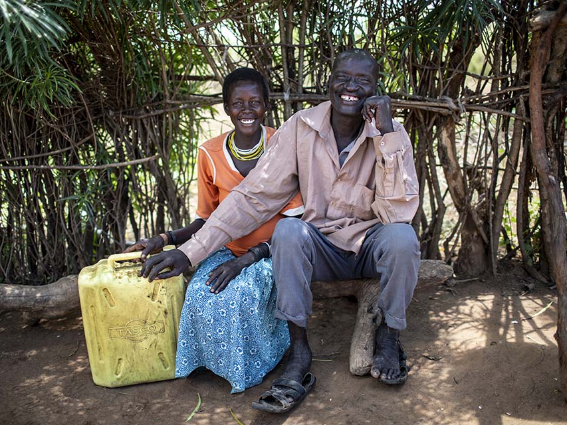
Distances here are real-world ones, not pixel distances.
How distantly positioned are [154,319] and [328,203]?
0.98 metres

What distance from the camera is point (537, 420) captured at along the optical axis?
226cm

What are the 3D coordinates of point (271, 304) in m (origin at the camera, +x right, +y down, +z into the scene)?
(-0.06, 0.43, 2.67)

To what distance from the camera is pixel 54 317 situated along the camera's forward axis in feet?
10.9

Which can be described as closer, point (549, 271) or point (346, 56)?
point (346, 56)

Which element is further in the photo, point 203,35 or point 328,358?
point 203,35

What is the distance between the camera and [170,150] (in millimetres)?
3574

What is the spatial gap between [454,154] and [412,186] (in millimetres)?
972

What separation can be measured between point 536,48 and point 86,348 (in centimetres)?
281

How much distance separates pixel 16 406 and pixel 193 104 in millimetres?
1866

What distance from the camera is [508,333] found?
2.94m

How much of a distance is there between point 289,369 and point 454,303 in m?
1.26

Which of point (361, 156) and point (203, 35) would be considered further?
point (203, 35)

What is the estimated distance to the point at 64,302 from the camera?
3.06m

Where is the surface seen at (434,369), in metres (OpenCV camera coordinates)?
(0.70, 0.73, 2.66)

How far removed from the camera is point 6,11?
2078 millimetres

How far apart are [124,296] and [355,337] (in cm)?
107

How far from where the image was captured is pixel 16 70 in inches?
105

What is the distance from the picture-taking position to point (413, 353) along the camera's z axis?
9.24 ft

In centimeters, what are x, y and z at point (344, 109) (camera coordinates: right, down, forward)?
(28, -47, 263)

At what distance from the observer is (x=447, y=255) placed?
3.64 metres
